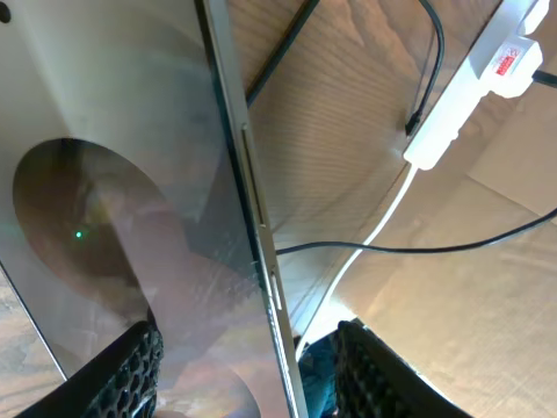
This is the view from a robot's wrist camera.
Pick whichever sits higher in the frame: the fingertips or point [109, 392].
The fingertips.

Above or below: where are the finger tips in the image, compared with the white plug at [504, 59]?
Below.

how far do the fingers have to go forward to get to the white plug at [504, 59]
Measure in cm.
31.7 cm.

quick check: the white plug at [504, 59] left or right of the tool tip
Right.

